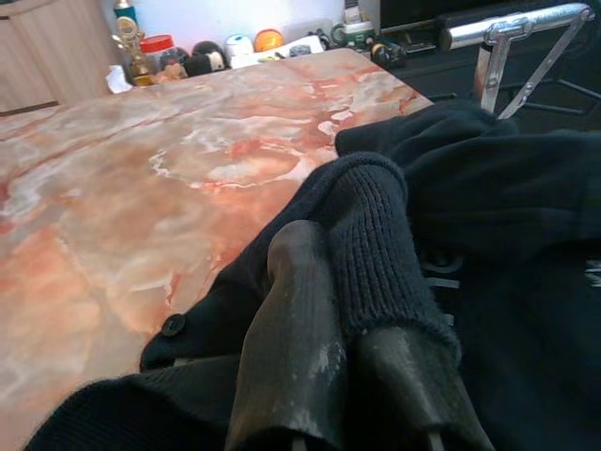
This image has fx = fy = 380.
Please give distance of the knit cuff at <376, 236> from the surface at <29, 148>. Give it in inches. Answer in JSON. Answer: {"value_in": 23.0}
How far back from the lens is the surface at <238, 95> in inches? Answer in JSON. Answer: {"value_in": 21.7}
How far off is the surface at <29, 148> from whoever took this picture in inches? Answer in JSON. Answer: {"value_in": 19.9}
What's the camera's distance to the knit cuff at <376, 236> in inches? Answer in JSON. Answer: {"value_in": 3.0}
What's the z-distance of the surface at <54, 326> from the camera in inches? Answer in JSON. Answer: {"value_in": 9.5}
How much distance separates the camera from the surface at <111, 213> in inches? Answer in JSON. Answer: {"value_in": 13.3}
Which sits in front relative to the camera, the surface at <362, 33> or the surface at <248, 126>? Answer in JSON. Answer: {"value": "surface at <248, 126>"}
